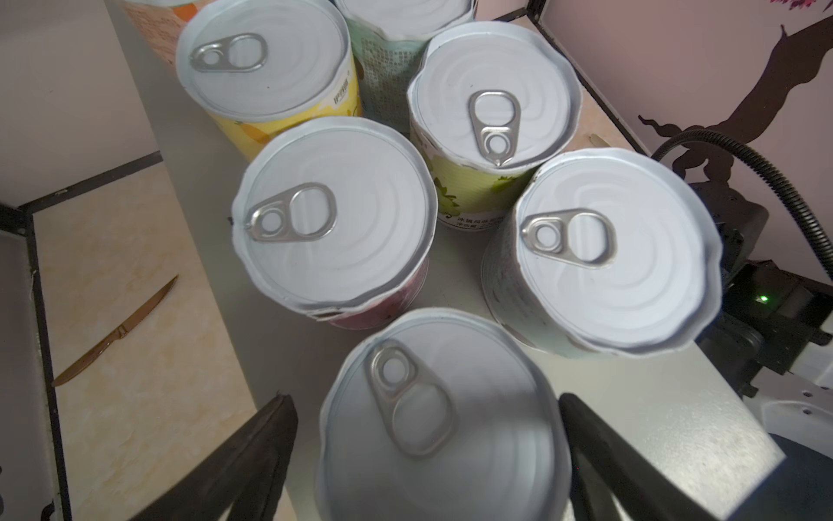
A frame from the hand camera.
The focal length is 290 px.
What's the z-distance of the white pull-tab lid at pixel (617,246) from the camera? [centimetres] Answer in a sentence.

The estimated depth of the white pull-tab lid at pixel (617,246) from the camera is 10.2 cm.

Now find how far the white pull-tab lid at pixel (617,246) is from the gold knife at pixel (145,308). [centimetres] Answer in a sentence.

Between the gold knife at pixel (145,308) and the white pull-tab lid at pixel (617,246), the distance is 66.1 cm.

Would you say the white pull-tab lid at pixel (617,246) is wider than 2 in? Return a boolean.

True

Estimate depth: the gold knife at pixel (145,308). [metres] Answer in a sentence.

The gold knife at pixel (145,308) lies at roughly 0.487 m from the camera.

